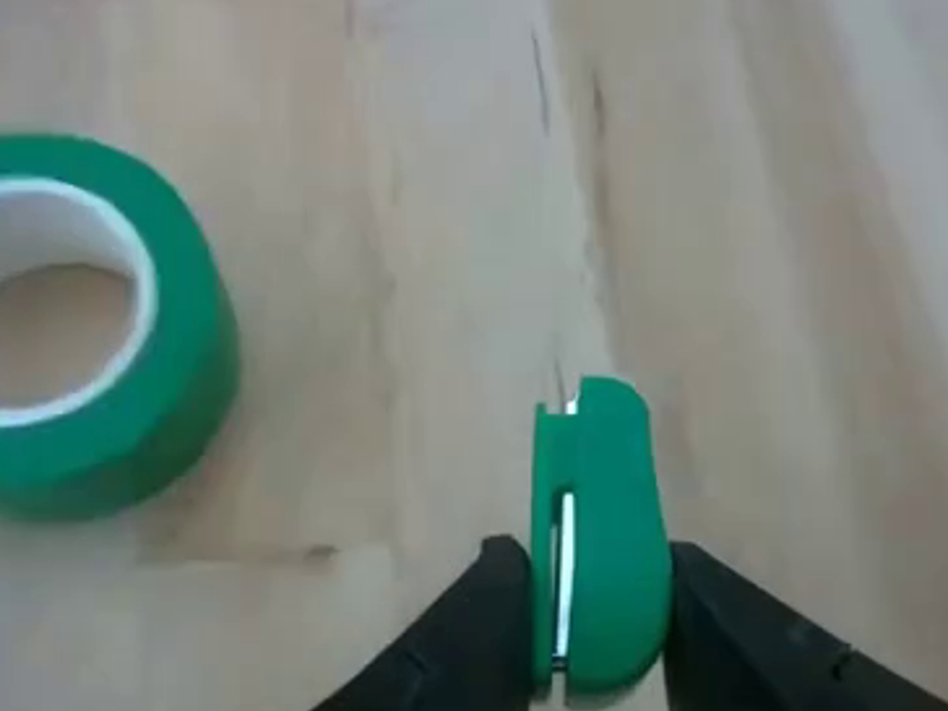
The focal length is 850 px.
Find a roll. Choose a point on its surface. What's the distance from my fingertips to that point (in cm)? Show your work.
Where the fingertips would meet: pixel (596, 581), depth ≈ 11.0 cm
Roll: pixel (9, 204), depth ≈ 13.3 cm
Forward = object depth - fingertip depth = 13.3 - 11.0 = 2.3 cm
Right of the fingertips ≈ -9.1 cm
Down from the fingertips ≈ -5.6 cm
Total distance = √(forward² + right² + down²) = √(2.3² + (-9.1)² + (-5.6)²) = 10.9 cm
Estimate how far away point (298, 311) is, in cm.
15.6
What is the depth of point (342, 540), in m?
0.145
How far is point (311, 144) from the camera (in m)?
0.167
